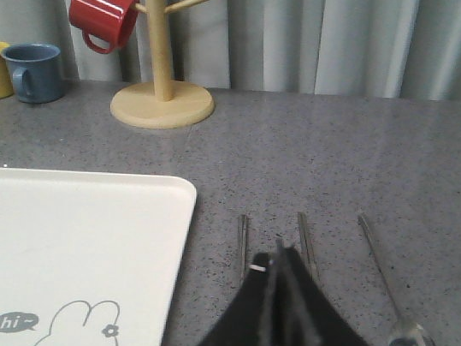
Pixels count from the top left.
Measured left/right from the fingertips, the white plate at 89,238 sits 0.17m left.
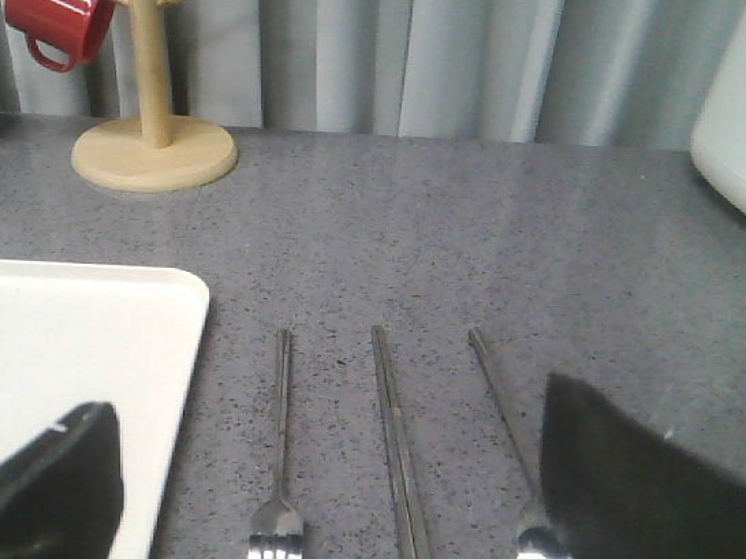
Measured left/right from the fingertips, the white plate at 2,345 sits 0.20m left.
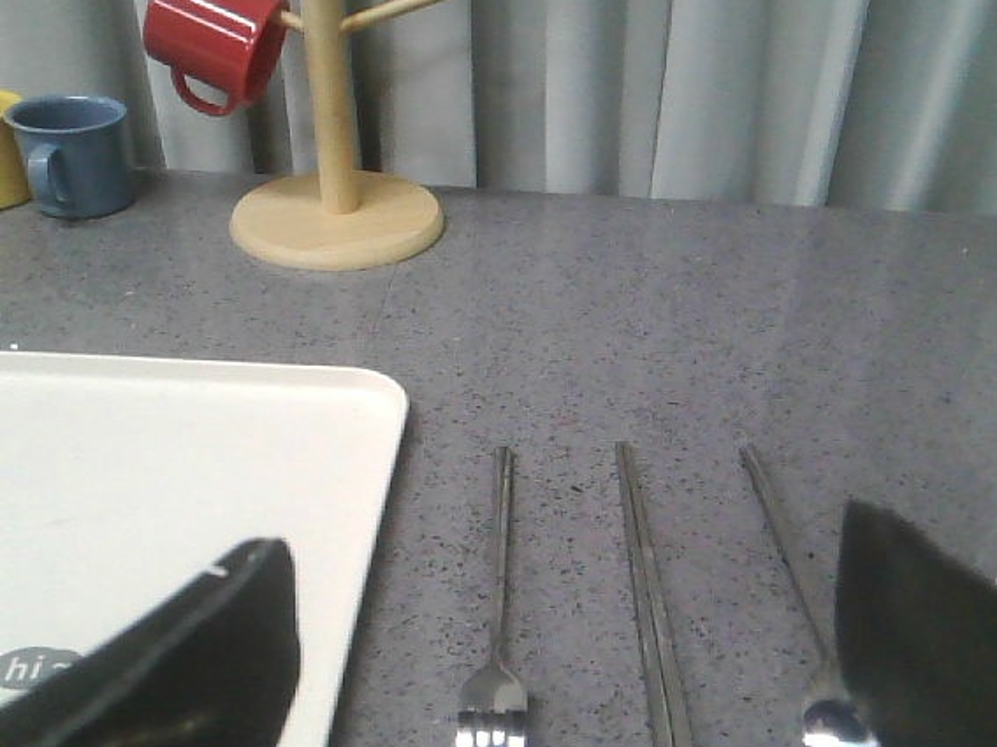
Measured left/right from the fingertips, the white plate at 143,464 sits 0.20m left.
